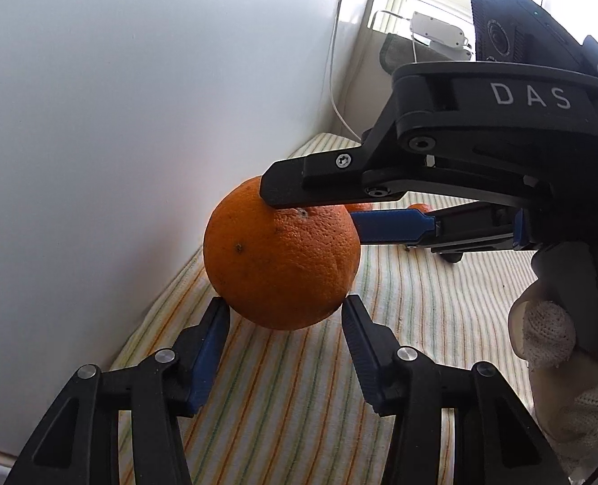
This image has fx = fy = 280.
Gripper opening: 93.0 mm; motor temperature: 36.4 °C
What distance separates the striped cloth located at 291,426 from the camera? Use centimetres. 10.7 centimeters
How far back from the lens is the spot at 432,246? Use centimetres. 14.2 centimeters
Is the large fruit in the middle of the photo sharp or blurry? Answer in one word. Sharp
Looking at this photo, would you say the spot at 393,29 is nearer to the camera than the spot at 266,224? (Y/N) N
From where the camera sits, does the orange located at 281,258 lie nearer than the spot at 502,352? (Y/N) Y
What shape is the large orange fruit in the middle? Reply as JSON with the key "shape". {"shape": "round"}
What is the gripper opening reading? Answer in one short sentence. The gripper opening reads 93.0 mm.
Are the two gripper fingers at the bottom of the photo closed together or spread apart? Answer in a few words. Spread apart
